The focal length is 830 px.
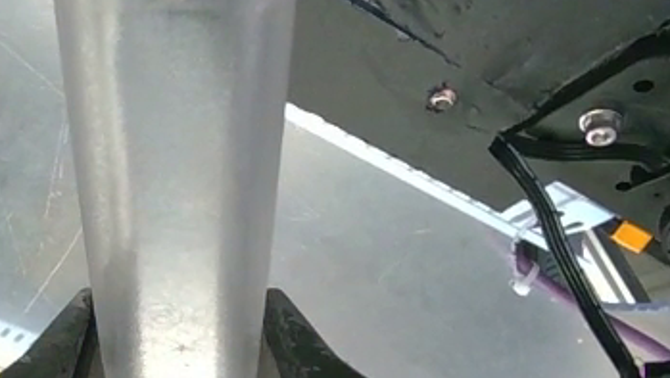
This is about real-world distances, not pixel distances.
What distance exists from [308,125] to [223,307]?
23.3 centimetres

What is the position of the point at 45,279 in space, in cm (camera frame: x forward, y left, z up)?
(48.9, 17.8, -5.6)

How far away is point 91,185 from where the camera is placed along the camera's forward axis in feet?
0.310

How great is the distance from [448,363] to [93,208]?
43.7 centimetres

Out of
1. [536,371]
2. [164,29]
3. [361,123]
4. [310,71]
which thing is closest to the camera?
[164,29]

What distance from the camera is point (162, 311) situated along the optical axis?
0.355ft

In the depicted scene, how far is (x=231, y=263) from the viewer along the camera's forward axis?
0.104 meters

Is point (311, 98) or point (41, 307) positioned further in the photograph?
point (41, 307)

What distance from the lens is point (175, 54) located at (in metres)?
0.081

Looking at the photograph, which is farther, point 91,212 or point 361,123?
point 361,123

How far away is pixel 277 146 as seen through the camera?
0.096 meters

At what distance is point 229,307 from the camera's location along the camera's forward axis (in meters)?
0.110

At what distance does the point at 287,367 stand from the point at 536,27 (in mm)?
212

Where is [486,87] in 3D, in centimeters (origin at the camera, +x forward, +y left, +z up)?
(30.9, -5.2, 3.6)

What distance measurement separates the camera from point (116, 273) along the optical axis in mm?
103

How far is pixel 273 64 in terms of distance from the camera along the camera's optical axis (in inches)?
3.39

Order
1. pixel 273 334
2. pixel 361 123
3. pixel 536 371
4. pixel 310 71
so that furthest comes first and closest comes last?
1. pixel 536 371
2. pixel 361 123
3. pixel 310 71
4. pixel 273 334

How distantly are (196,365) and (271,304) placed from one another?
18 millimetres

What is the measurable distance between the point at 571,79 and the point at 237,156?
0.233 m

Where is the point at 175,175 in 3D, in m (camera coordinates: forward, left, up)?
(0.092, 0.018, 0.002)

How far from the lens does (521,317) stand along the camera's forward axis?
450mm
